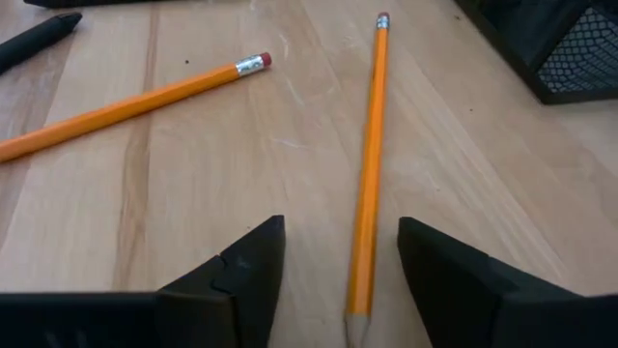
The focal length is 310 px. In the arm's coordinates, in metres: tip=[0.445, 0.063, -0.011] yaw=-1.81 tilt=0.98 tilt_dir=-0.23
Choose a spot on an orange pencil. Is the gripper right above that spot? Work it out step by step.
Orange pencil: at (63, 130)
Going straight down, the gripper lands at: (339, 234)
Offset right in the picture ~ -0.118 m
Offset up in the picture ~ 0.045 m
Picture right, in the arm's axes = (cos(yaw), sin(yaw)) = (cos(-1.81), sin(-1.81)) = (-0.237, -0.972)
Picture up, in the arm's axes = (-sin(yaw), cos(yaw)) = (0.972, -0.237)
Move = offset right * picture right + offset up * picture up = -0.118 * (-0.237, -0.972) + 0.045 * (0.972, -0.237) = (0.072, 0.104) m
New position = tip + move = (0.445, 0.063) + (0.072, 0.104) = (0.517, 0.167) m
Length of the move = sqrt(0.072**2 + 0.104**2) = 0.126 m
Lined up (within 0.02 m)? 0.126 >= 0.02, so no
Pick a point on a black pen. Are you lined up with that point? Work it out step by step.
Black pen: at (54, 29)
Going straight down, the gripper lands at: (339, 234)
Offset right in the picture ~ -0.156 m
Offset up in the picture ~ 0.120 m
Picture right, in the arm's axes = (cos(yaw), sin(yaw)) = (cos(-1.81), sin(-1.81)) = (-0.237, -0.972)
Picture up, in the arm's axes = (-sin(yaw), cos(yaw)) = (0.972, -0.237)
Move = offset right * picture right + offset up * picture up = -0.156 * (-0.237, -0.972) + 0.120 * (0.972, -0.237) = (0.154, 0.123) m
New position = tip + move = (0.445, 0.063) + (0.154, 0.123) = (0.599, 0.186) m
Length of the move = sqrt(0.154**2 + 0.123**2) = 0.197 m
Lined up (within 0.02 m)? 0.197 >= 0.02, so no
